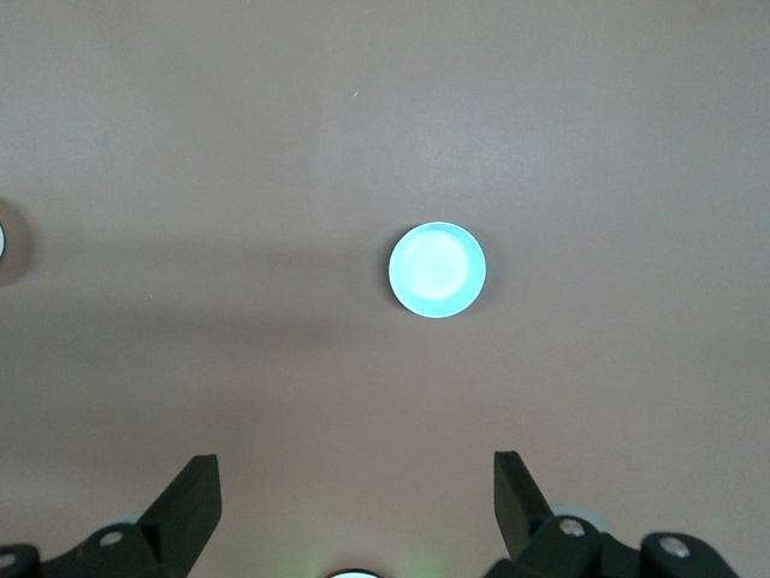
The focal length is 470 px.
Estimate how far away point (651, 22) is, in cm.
55.6
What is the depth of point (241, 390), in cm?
65.3
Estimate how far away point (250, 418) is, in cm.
66.1
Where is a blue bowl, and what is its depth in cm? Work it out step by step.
Location: (437, 270)
Opposite edges: (389, 269), (485, 269)
Apparent size = 485 - 389 = 96 px
True size ~ 12.3 cm
Distance = focal length * true size / apparent size = 470 * 12.3 / 96 = 60.2 cm
